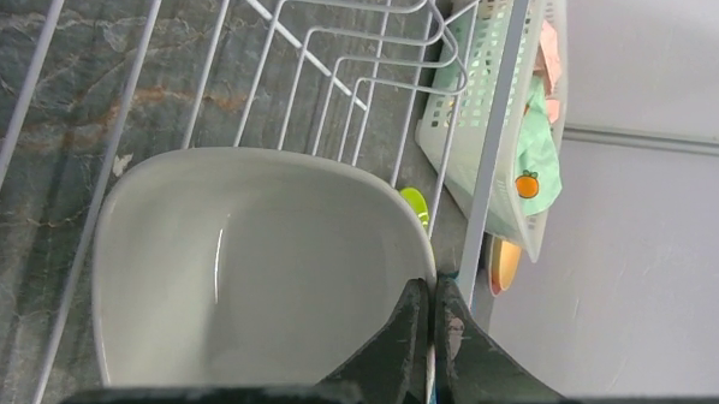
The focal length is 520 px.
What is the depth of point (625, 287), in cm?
104.2
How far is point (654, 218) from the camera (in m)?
1.047
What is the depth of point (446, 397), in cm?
6.9
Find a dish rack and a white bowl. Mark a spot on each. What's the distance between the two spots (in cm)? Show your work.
Dish rack: pixel (173, 37), depth ≈ 22.0 cm
White bowl: pixel (262, 247), depth ≈ 17.7 cm
Gap in the image plane ≈ 10.1 cm
Depth gap = 22.0 - 17.7 = 4.3 cm
Straight-line distance = sqrt(gap in the image plane^2 + depth gap^2) = sqrt(10.1^2 + 4.3^2) = 11.0 cm
